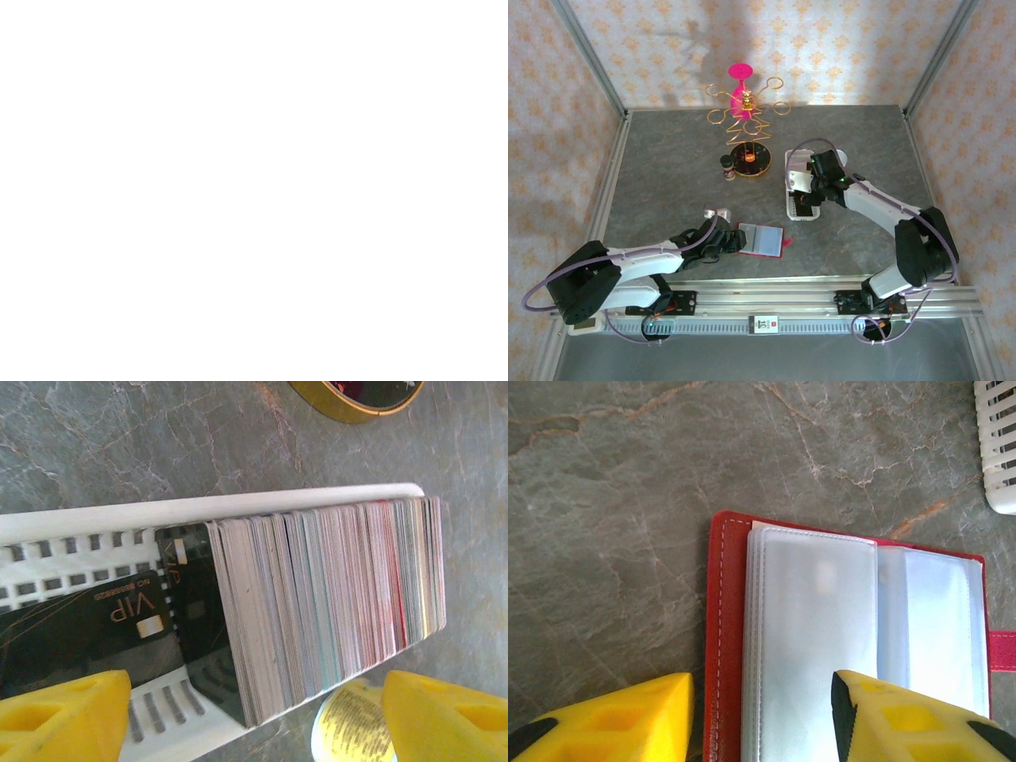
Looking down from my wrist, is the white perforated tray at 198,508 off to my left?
yes
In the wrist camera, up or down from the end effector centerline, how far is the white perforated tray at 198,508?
Roughly 40 mm up.
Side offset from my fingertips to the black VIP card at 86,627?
77 mm to the left to line up with the black VIP card at 86,627.
